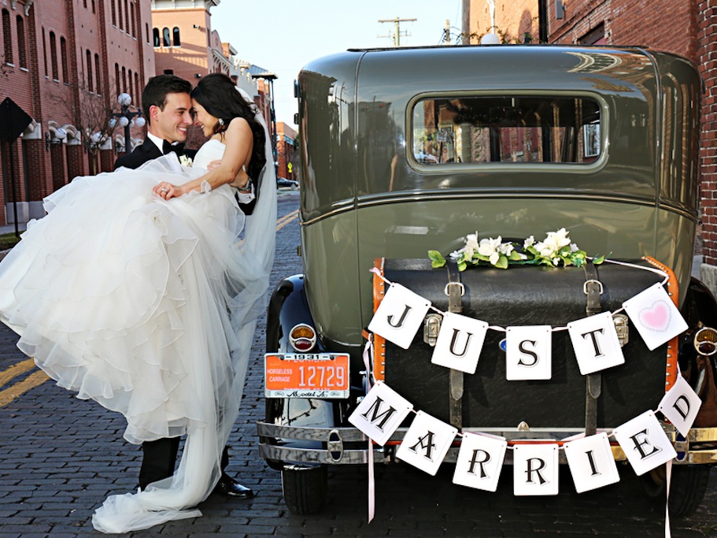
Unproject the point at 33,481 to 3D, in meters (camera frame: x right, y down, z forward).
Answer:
(-1.73, 1.13, 5.05)

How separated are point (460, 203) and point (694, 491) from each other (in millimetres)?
1700

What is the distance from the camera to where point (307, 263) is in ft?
15.4

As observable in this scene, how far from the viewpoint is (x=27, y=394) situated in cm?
722

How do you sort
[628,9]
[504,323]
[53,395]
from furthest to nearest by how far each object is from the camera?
1. [628,9]
2. [53,395]
3. [504,323]

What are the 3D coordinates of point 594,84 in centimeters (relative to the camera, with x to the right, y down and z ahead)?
(110, -86, 438)

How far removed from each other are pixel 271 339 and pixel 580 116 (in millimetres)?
1839

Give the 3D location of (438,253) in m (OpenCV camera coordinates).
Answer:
(0.35, -0.07, 4.11)

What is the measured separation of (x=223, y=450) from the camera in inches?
189

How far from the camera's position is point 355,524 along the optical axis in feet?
14.3

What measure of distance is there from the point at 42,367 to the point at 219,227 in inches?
41.3

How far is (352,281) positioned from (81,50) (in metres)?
42.0

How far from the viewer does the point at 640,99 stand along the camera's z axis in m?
4.41

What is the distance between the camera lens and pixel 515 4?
26183 millimetres

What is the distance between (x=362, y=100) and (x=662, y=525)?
94.5 inches

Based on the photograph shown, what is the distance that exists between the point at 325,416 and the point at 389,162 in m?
1.22

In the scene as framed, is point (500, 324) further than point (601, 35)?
No

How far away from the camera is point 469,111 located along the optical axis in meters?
4.62

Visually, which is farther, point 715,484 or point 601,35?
point 601,35

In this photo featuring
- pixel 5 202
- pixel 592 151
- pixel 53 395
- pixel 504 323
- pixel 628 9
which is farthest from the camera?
pixel 5 202

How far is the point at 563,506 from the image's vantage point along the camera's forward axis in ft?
15.1

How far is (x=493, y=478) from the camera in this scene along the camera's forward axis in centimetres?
380

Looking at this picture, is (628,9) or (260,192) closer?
(260,192)
